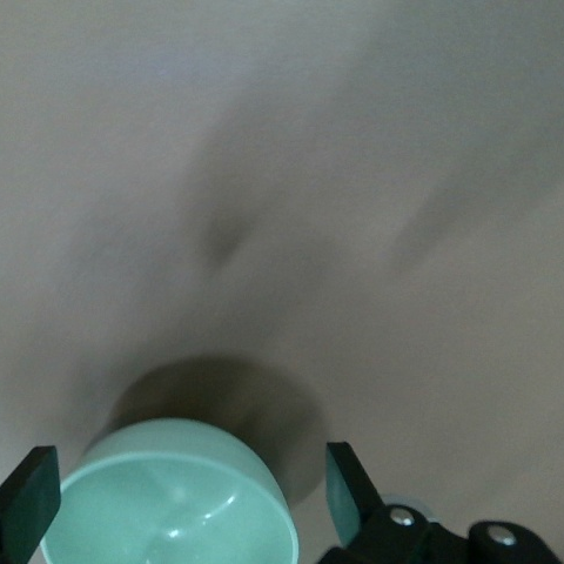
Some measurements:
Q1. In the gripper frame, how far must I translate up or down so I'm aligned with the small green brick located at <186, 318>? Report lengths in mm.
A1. small green brick not visible

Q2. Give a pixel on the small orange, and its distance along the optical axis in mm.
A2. no small orange visible

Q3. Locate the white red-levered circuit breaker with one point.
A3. no white red-levered circuit breaker visible

